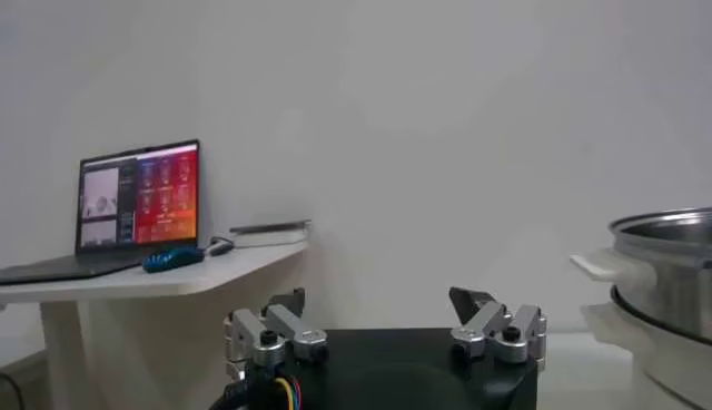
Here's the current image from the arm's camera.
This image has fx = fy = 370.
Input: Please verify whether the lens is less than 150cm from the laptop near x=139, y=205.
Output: yes
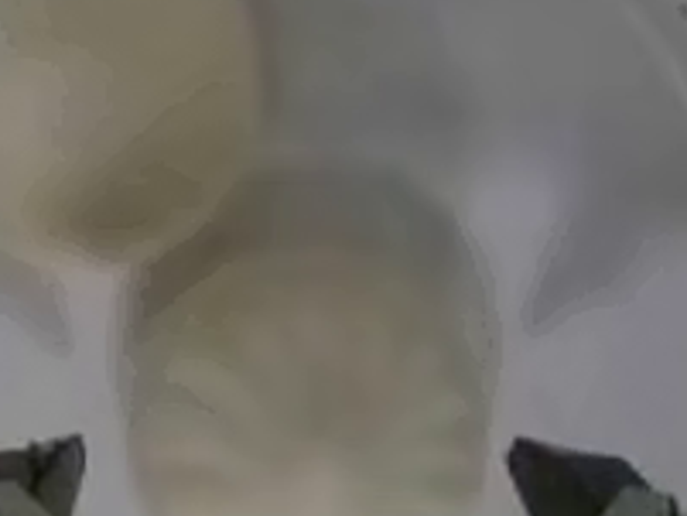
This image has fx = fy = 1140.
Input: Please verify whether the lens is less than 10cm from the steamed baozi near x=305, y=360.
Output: no
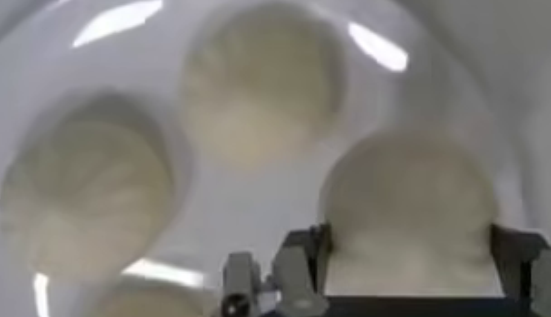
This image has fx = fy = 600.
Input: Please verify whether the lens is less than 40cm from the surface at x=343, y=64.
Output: yes
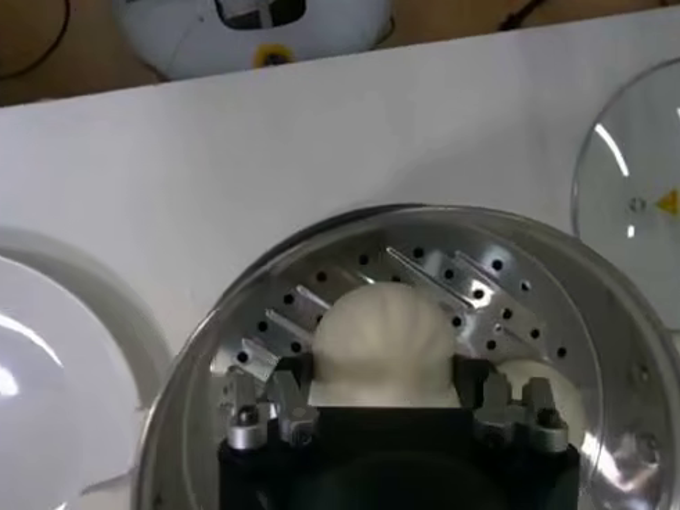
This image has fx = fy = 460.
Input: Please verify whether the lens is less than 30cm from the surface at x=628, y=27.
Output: no
